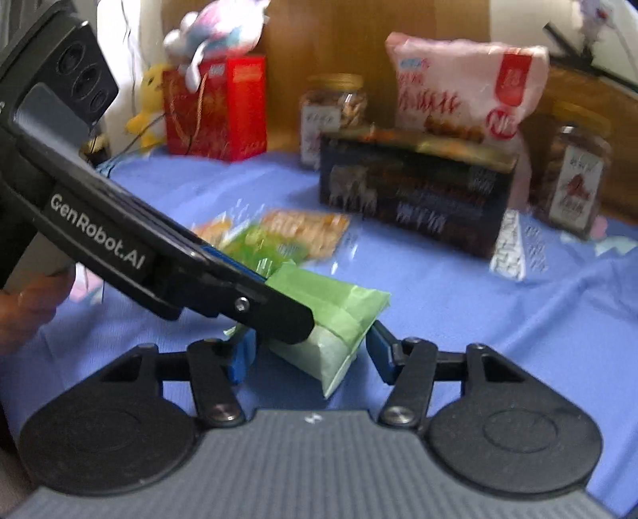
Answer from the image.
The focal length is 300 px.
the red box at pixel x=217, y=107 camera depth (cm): 45.7
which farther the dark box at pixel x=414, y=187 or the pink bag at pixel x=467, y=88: pink bag
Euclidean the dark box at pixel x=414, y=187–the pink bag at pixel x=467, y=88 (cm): 19.5
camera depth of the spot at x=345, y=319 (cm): 12.1
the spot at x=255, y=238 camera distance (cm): 25.7
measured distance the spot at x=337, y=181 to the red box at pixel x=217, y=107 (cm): 29.8
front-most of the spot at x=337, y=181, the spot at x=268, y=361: spot at x=268, y=361
